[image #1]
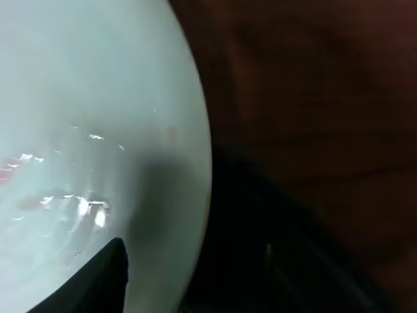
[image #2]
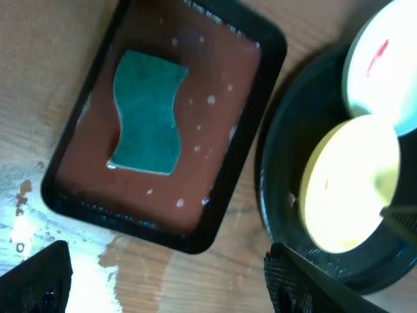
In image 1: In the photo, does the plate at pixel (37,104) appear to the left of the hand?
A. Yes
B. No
A. Yes
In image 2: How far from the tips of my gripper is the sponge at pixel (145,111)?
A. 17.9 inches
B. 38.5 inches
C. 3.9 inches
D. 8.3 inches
D. 8.3 inches
